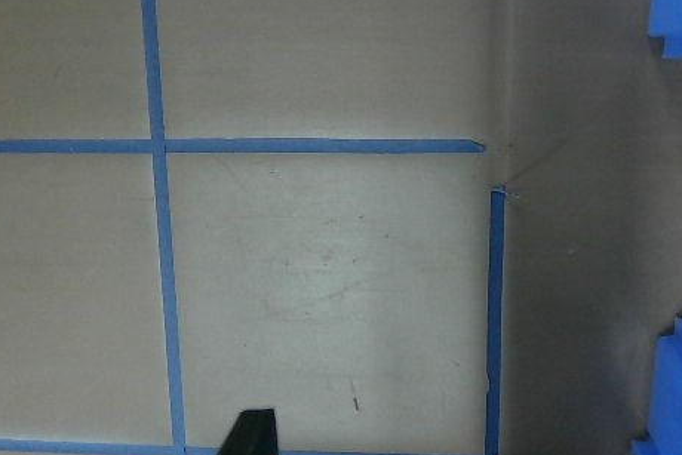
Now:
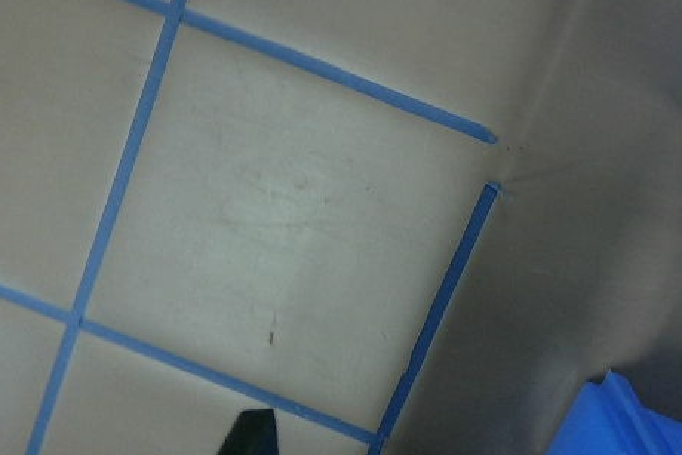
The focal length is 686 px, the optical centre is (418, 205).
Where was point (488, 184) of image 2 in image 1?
[494, 190]
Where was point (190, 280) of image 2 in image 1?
[264, 378]
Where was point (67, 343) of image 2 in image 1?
out of view
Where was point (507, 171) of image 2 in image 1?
[506, 171]
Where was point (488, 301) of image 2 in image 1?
[537, 296]
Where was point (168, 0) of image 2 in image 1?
[148, 138]
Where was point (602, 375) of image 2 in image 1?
[672, 325]
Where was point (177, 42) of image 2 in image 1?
[170, 172]
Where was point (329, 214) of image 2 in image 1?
[362, 272]
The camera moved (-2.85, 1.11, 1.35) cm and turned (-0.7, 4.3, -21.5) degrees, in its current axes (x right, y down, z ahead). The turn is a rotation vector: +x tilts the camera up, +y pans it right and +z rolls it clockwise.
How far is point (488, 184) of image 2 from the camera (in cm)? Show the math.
Same point in image 1: (494, 190)
Lens distortion: small
Without the rotation = (494, 190) rotated by (0.7, -4.3, 21.5) degrees = (445, 201)
Shift in x = 445 - 488 = -43 px
Pixels from centre = 445 - 418 = 27 px
Depth = (focal length · move right - pixels from centre · move ahead) / shift = (686 · (-2.85) - 27 · 1.35) / (-43) = (-1955.1 - 36.45) / (-43) = -1991.55 / (-43) = 46.3 cm
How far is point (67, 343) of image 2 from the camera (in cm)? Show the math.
Same point in image 1: out of view, so can't triangulate
Depth ≈ 50.5 cm
